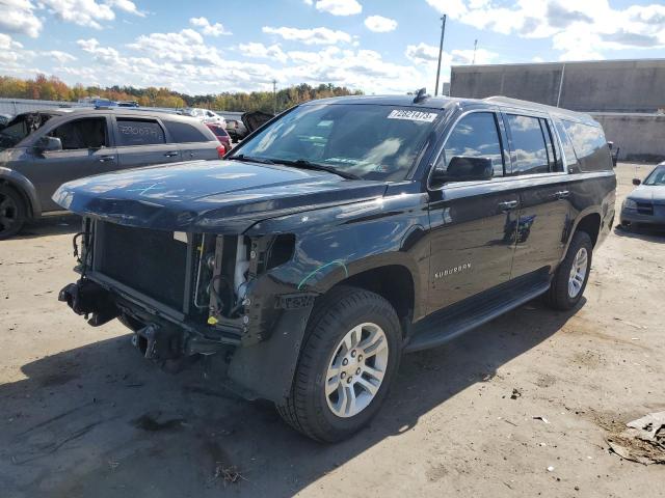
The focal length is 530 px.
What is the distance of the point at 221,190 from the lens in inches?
109

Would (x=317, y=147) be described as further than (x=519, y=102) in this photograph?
No

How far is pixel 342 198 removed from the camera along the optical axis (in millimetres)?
2977

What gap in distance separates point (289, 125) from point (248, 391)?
2.46 metres

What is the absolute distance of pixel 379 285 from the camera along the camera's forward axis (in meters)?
3.46

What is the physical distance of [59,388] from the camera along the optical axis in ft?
11.8

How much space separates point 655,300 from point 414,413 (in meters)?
4.29

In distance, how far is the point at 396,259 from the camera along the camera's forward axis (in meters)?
3.17

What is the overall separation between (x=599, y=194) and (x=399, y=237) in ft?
11.4

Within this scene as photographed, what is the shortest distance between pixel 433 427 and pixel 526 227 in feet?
6.38

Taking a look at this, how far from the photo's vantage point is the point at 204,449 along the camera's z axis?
302cm

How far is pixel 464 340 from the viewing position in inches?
190

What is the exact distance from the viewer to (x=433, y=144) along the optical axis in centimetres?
355

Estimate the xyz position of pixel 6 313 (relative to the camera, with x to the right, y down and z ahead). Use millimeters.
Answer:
(-2917, 582, 4742)

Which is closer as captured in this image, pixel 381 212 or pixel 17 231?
pixel 381 212

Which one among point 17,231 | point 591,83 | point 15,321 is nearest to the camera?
point 15,321

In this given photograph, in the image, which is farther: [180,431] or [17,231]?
[17,231]

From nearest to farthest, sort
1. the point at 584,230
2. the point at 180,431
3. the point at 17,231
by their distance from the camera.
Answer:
the point at 180,431 → the point at 584,230 → the point at 17,231

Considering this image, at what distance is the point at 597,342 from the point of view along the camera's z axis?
494 centimetres

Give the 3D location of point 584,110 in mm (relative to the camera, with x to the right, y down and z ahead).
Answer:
(27136, -14939, 57031)

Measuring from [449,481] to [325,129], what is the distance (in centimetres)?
257

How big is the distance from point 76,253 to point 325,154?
1.91 metres

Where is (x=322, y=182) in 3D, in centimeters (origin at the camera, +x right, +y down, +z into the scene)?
(-6, -40, 319)
